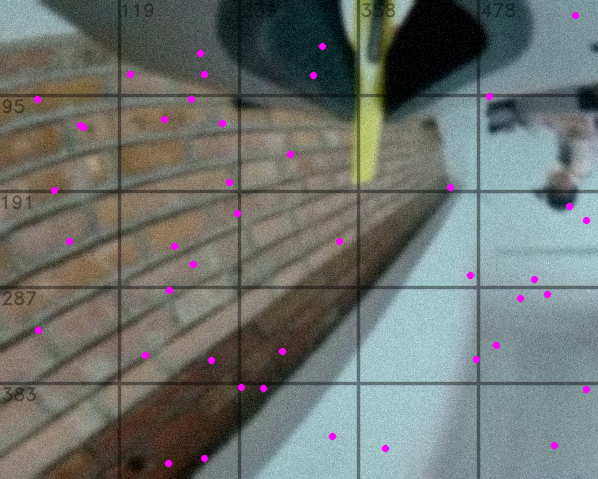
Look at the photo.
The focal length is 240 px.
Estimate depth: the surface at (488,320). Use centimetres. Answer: 202.6 centimeters
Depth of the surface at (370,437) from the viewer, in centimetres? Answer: 49.9 centimeters
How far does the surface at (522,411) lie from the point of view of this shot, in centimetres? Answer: 113.2 centimeters
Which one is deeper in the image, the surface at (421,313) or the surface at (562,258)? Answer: the surface at (562,258)
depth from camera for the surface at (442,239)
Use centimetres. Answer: 99.6 centimeters
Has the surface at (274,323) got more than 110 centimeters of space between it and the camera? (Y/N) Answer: N
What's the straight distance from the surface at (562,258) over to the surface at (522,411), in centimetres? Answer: 144.2 centimeters
